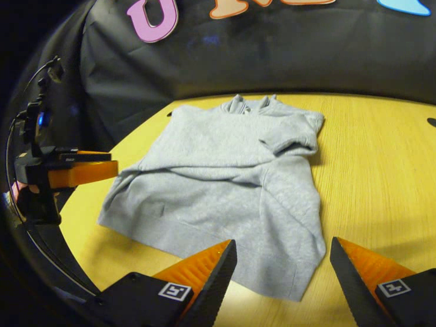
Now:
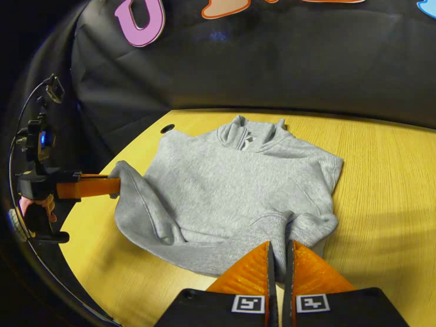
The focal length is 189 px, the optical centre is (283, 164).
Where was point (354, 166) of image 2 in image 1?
[333, 120]
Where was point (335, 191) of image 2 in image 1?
[319, 135]
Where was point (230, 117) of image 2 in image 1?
[230, 98]
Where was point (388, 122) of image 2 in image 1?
[362, 96]
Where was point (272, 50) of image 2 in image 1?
[264, 43]
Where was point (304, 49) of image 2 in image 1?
[289, 41]
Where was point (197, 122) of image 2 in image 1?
[201, 105]
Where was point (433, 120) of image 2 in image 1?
[401, 92]
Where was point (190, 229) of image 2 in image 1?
[200, 164]
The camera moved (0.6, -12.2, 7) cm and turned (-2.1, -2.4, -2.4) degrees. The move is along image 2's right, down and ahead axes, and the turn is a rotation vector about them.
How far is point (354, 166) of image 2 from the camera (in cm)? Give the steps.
In image 1: (333, 120)
Lens distortion: too large to triangulate
Estimated depth ≈ 31.8 cm
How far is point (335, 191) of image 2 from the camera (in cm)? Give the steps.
In image 1: (319, 135)
Lens distortion: too large to triangulate
Estimated depth ≈ 28.4 cm
